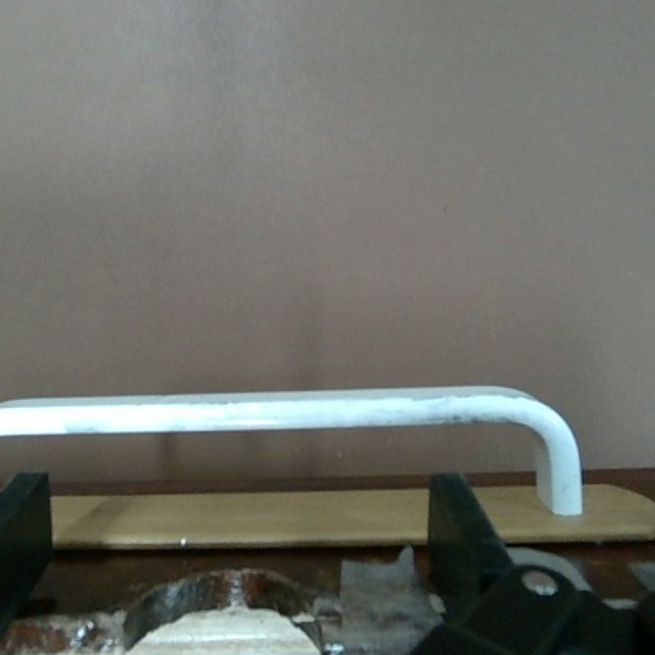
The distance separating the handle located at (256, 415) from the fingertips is 2.4 cm.
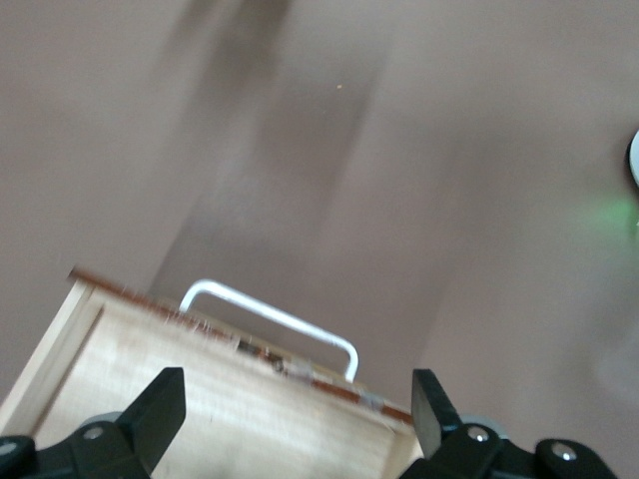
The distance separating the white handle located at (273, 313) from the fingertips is 33.0 cm.
